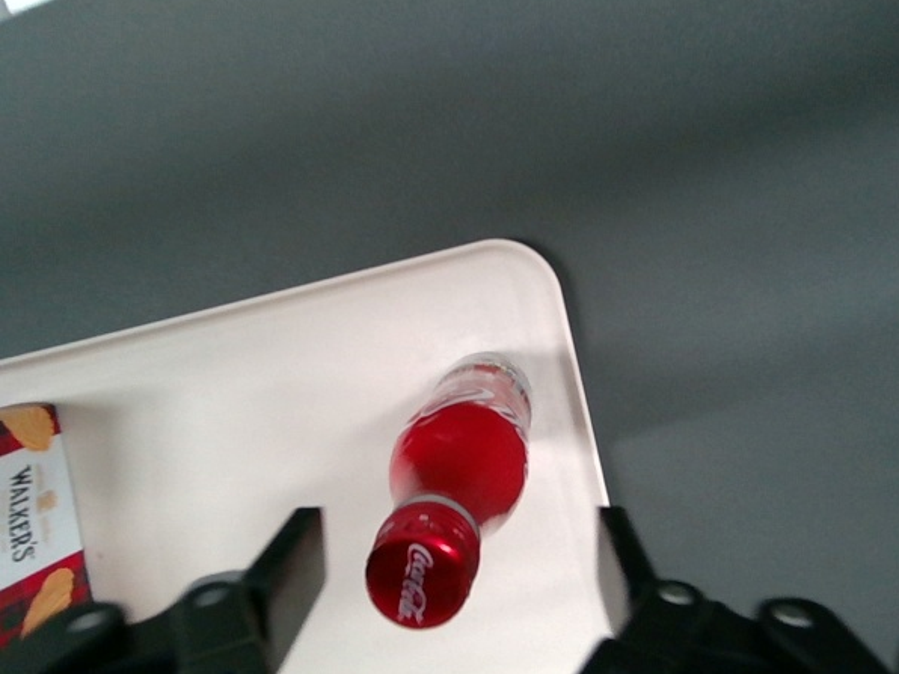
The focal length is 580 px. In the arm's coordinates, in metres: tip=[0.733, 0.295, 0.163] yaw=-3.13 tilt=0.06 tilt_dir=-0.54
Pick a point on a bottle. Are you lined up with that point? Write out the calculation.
Bottle: at (462, 471)
Going straight down, the gripper lands at: (453, 527)
Offset right in the picture ≈ -0.001 m
Offset up in the picture ≈ 0.004 m
Picture right, in the arm's axes = (cos(yaw), sin(yaw)) = (cos(-3.13), sin(-3.13)) = (-1.000, -0.012)
Picture up, in the arm's axes = (-sin(yaw), cos(yaw)) = (0.012, -1.000)
Move = offset right × picture right + offset up × picture up = -0.001 × (-1.000, -0.012) + 0.004 × (0.012, -1.000) = (0.001, -0.004) m
Goal = tip + move = (0.733, 0.295) + (0.001, -0.004) = (0.734, 0.291) m
Length of the move = √(0.001² + (-0.004)²) = 0.004 m
Lined up (within 0.02 m)? 0.004 < 0.02, so yes
